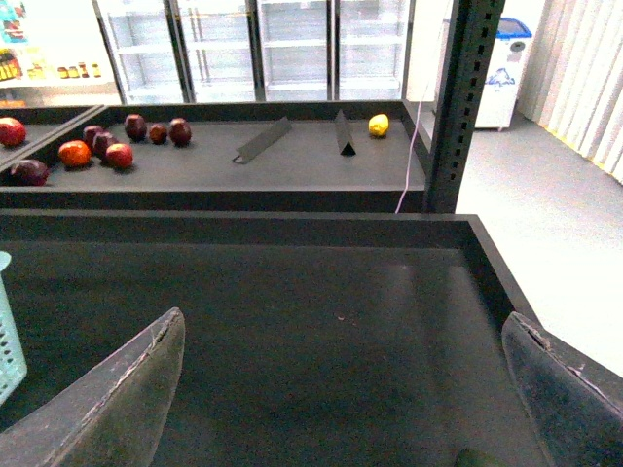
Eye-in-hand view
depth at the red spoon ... Not visible
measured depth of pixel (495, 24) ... 0.59 m
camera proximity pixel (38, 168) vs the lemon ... Pixel (38, 168)
